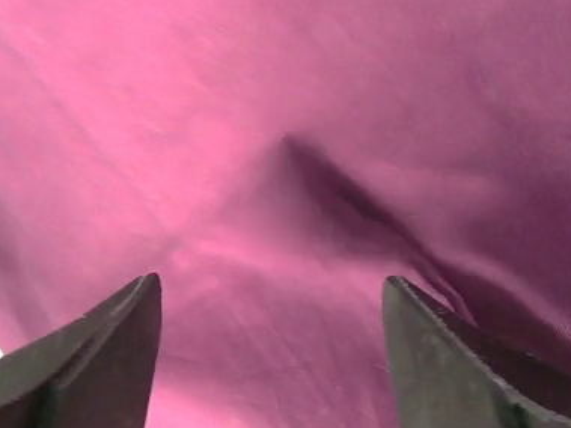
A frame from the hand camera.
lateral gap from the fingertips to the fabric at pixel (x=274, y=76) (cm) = right 0.1
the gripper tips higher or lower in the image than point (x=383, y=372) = higher
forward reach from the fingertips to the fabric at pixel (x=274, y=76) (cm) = 5.6
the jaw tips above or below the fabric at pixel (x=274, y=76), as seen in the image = below
